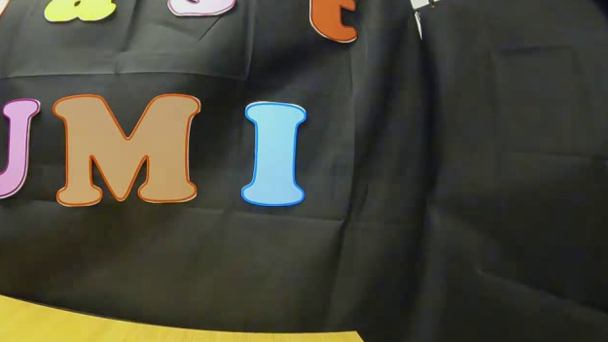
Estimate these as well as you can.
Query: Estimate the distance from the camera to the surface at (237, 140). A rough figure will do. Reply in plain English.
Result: It's 80 cm away.
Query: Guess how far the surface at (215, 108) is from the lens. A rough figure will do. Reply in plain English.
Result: 78 cm, roughly.
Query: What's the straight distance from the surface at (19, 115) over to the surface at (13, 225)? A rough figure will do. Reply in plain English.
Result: Roughly 35 cm.
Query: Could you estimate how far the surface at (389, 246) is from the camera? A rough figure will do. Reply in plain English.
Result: The depth is 95 cm.
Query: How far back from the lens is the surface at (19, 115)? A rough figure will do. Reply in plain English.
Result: 58 cm or so.
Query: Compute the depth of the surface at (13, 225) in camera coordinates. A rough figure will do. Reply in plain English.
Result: It's 57 cm away.
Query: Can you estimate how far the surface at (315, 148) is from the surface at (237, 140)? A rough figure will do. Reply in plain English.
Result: I get 21 cm.
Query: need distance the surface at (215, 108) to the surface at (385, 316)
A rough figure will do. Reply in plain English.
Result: It's about 88 cm.
